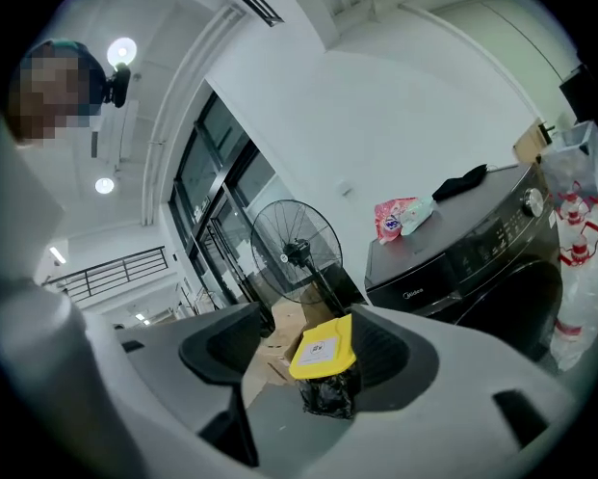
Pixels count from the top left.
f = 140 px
Between the spot at pixel 289,343 and the spot at pixel 226,124, what's closest to the camera?
the spot at pixel 289,343
How far off is the spot at pixel 427,233 from whoever took this picture? Give it in feet.
1.1 ft
closest to cam between the spot at pixel 404,165 and the spot at pixel 183,189?
the spot at pixel 404,165
Range to the spot at pixel 287,177? Give it in feet.
4.1 ft
How far does the camera sit from the spot at pixel 173,186? Give it in feet.
10.5 ft
The spot at pixel 183,189 from the spot at pixel 226,124, distance? Give it in feet.
6.9 ft
